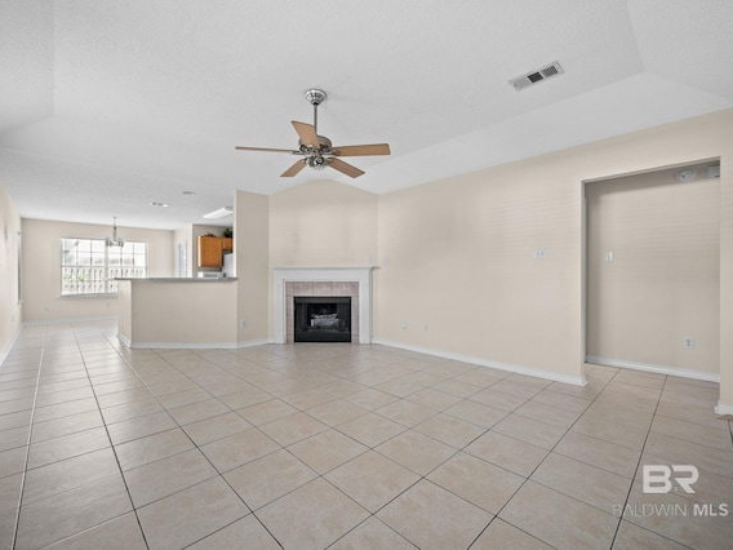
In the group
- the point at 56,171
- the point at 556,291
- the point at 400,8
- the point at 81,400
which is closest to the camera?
the point at 400,8

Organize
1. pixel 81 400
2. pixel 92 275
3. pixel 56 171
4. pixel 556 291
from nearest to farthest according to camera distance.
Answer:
pixel 81 400
pixel 556 291
pixel 56 171
pixel 92 275

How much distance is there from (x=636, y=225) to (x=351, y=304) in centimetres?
392

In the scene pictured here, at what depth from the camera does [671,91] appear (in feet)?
8.93

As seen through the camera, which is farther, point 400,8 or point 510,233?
point 510,233

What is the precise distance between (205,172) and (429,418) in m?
4.23

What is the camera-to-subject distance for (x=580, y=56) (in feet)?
7.82

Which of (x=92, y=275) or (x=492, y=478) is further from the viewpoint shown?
(x=92, y=275)

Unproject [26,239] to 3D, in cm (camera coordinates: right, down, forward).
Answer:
(-789, -82, 784)

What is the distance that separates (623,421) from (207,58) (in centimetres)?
407

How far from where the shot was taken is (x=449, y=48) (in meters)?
2.29

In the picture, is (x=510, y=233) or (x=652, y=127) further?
(x=510, y=233)

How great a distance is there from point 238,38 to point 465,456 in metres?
3.00

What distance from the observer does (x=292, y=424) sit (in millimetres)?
2651

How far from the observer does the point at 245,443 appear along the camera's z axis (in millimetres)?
2338

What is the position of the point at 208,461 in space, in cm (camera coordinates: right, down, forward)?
(-98, 115, 211)

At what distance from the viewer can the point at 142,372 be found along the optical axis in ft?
13.1

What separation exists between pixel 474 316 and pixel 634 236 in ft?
6.70

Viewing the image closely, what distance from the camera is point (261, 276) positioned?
570 centimetres

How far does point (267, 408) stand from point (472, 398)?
186 cm

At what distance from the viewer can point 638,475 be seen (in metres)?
2.02

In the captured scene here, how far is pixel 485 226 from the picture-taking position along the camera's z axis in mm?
4405

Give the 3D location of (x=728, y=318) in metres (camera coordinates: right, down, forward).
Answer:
(2.89, 0.35, 2.84)
